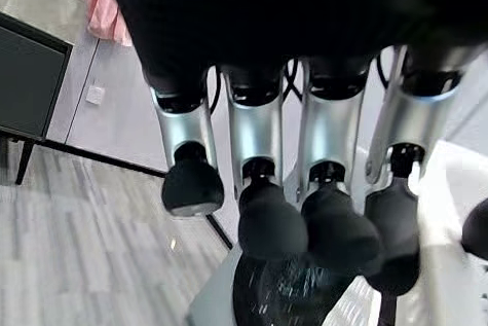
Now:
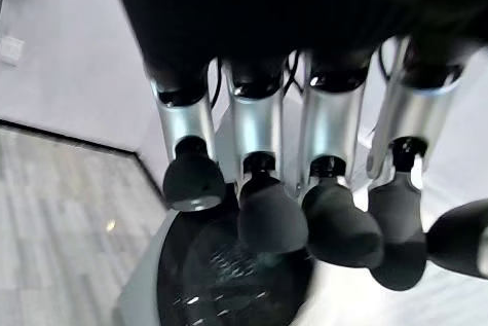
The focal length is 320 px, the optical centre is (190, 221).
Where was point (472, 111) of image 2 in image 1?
out of view
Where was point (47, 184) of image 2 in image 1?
[117, 204]
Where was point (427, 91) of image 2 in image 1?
on the gripper
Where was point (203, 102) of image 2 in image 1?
on the gripper
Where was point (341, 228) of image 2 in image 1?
on the gripper
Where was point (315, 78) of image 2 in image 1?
on the gripper
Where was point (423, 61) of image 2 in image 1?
on the gripper
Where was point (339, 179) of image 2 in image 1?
on the gripper
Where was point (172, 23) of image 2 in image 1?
on the gripper
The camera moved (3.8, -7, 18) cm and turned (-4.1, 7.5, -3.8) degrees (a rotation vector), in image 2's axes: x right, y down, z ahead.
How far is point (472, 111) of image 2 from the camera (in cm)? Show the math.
In image 1: out of view, so can't triangulate
Estimated depth: about 79.3 cm
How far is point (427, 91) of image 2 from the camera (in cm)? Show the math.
In image 1: it moves with the camera, so can't triangulate
Estimated depth: about 7.8 cm
